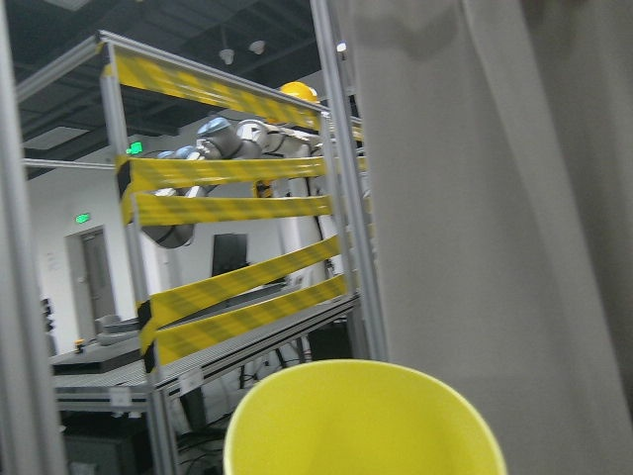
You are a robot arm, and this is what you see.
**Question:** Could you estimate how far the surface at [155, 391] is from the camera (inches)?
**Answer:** 46.7in

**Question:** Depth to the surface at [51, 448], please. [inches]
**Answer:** 13.4in

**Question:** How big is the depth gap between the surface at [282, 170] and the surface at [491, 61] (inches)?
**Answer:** 49.0in

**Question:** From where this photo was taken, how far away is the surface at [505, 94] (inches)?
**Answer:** 25.5in

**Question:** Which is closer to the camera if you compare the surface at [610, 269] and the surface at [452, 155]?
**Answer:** The surface at [610, 269]

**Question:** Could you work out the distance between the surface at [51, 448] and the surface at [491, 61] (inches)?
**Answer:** 27.4in

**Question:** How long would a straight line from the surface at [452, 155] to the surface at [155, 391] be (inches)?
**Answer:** 36.7in

